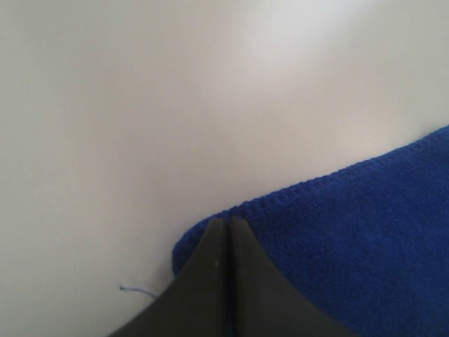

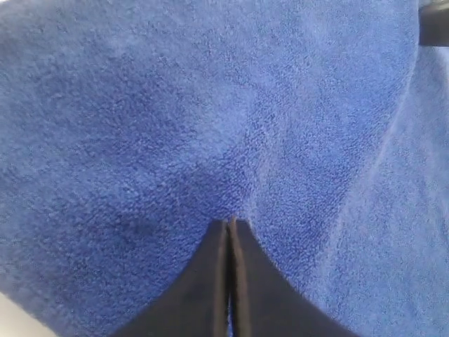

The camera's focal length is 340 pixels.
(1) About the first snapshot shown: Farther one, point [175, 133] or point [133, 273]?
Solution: point [175, 133]
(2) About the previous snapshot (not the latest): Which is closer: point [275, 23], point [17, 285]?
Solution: point [17, 285]
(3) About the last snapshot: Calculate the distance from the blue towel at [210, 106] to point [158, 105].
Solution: 2.2 centimetres
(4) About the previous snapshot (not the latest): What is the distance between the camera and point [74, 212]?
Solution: 12.7 centimetres
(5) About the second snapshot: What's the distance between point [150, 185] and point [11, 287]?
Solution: 5.0 centimetres
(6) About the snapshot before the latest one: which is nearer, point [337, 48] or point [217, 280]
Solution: point [217, 280]
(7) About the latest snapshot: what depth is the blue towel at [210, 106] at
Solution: 14.3 centimetres
